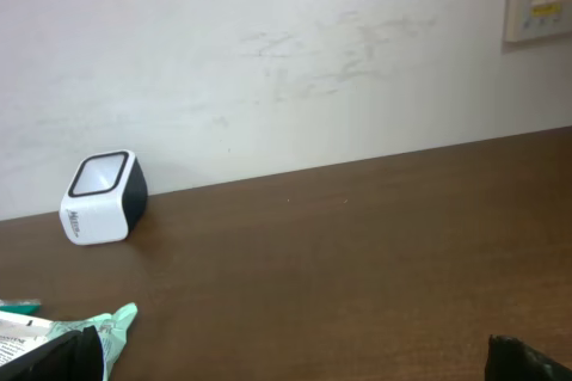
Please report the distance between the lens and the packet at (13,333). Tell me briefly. Depth: 334 millimetres.
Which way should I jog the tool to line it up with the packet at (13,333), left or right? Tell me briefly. Confirmed: left.
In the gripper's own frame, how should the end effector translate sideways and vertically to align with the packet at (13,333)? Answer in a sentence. Shift 237 millimetres to the left and 163 millimetres down.
